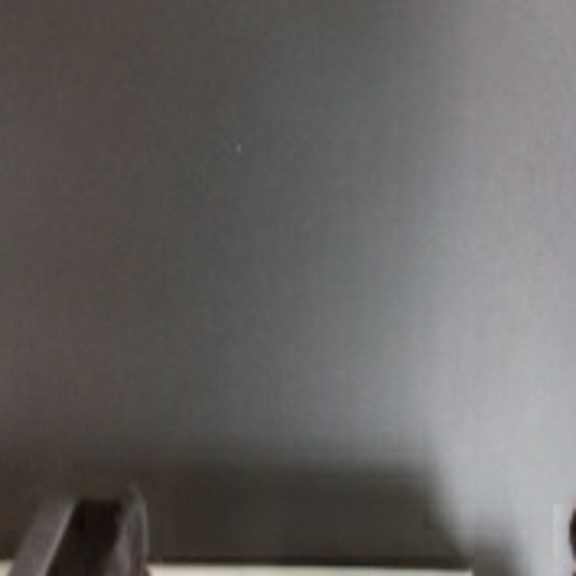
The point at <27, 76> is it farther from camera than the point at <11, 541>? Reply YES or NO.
NO.
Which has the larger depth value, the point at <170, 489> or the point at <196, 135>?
The point at <170, 489>.
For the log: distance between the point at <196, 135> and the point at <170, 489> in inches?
2.3 in.
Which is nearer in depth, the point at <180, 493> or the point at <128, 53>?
The point at <128, 53>.
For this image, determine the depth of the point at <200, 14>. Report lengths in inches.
4.7 in.
